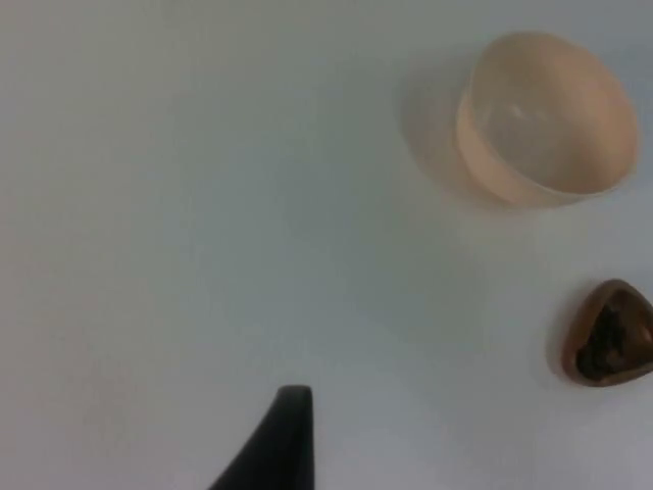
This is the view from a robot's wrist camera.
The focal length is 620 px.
Question: At what distance from the camera does point (222, 270) appear, in cm?
Answer: 42.8

Question: Check which of point (223, 305) and point (615, 147) is farther from the camera.
Answer: point (615, 147)

Question: What is the depth value of point (589, 319), in cm?
Answer: 47.3

